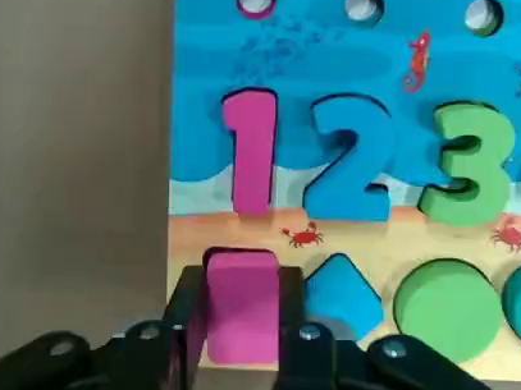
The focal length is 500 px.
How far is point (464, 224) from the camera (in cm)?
15.5
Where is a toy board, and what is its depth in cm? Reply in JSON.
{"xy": [426, 67], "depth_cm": 15.1}
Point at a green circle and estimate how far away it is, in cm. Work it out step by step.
Location: (446, 303)
Edges: (404, 280), (496, 333)
Span in pixels = √((496 − 404)² + (333 − 280)²) = 106 px
True span ≈ 3.5 cm
Depth = focal length × true span ÷ span in pixels = 500 × 3.5 ÷ 106 = 16.5 cm
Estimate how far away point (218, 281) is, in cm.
14.7
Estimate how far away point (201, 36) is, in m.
0.148
